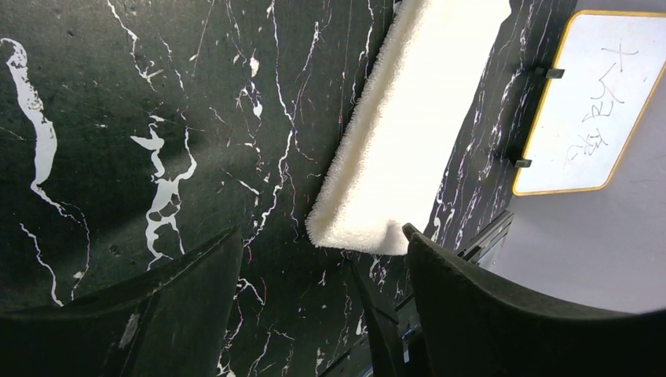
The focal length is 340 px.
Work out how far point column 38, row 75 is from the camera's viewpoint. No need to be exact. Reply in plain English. Around 11 centimetres.
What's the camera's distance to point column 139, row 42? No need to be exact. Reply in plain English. 13 centimetres or so.
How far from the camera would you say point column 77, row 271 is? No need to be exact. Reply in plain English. Around 14 centimetres.
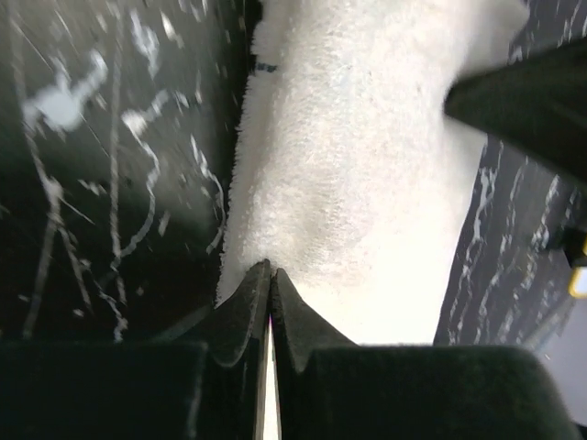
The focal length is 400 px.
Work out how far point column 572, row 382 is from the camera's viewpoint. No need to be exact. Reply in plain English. Around 75 centimetres.
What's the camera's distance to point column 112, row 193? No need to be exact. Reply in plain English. 11 centimetres or so.
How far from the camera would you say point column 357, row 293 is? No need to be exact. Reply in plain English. Around 18 centimetres.
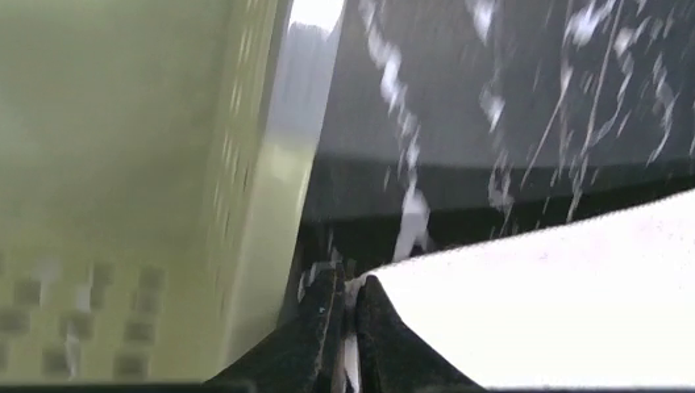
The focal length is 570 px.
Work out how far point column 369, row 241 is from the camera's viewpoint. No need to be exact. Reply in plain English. Around 21 centimetres.
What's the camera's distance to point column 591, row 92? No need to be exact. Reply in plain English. 22 centimetres or so.
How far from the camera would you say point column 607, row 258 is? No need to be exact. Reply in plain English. Around 23 centimetres.
